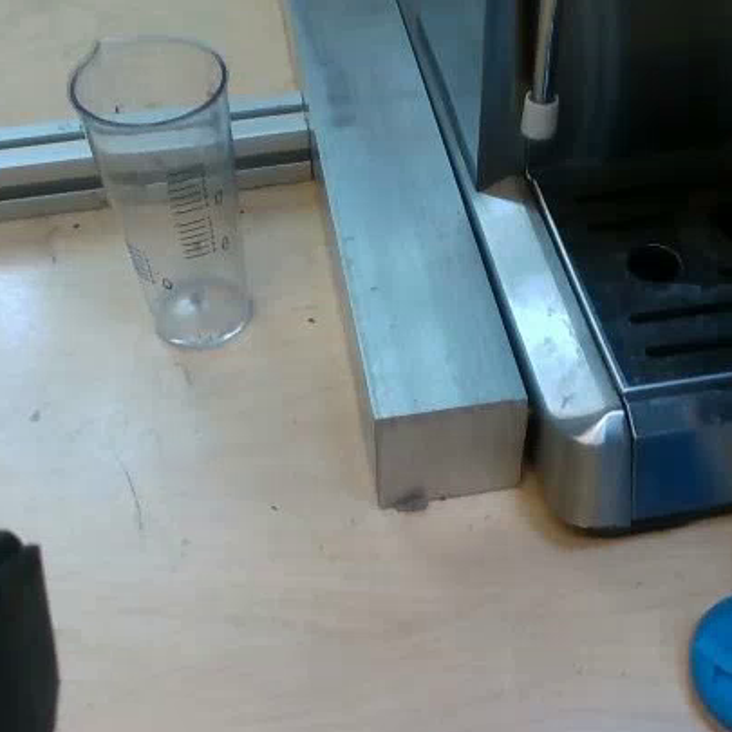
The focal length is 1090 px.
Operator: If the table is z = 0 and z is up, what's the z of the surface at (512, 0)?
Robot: Its height is 0.126 metres.
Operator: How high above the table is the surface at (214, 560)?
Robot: Its height is 0.000 metres.
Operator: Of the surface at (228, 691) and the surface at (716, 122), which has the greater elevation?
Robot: It's the surface at (716, 122).
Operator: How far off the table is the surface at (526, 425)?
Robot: Its height is 0.036 metres.
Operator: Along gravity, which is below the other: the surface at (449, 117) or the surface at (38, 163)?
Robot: The surface at (38, 163) is lower.
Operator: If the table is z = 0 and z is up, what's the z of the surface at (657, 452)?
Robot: It's 0.045 metres up.
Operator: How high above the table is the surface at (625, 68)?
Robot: It's 0.096 metres up.
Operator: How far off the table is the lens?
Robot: It's 0.325 metres up.
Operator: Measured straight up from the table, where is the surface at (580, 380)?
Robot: Its height is 0.054 metres.
